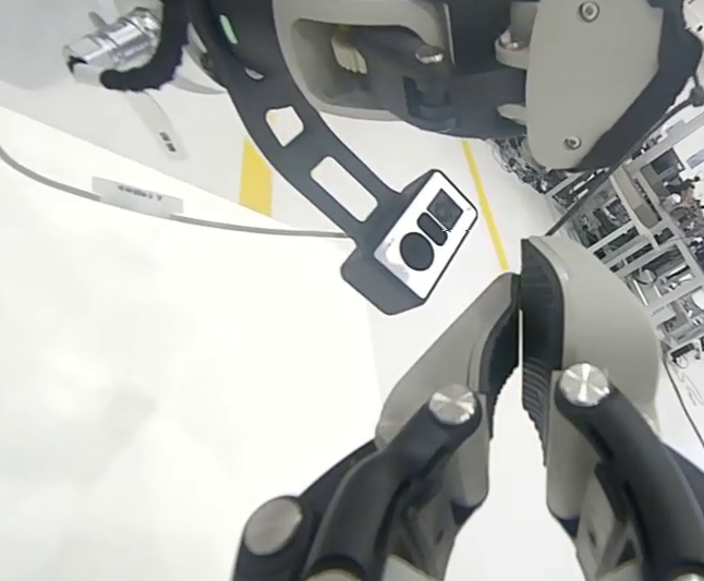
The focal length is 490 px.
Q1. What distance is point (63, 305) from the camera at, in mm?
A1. Approximately 454 mm.

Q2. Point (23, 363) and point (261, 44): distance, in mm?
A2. Approximately 323 mm.

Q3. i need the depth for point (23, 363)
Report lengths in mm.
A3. Approximately 419 mm.

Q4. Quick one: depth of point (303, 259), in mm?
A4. Approximately 645 mm.

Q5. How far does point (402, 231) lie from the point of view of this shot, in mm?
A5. Approximately 222 mm.

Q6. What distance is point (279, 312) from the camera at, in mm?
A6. Approximately 577 mm.

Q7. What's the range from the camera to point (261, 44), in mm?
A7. Approximately 182 mm.

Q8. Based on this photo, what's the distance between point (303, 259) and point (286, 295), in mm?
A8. Approximately 68 mm.

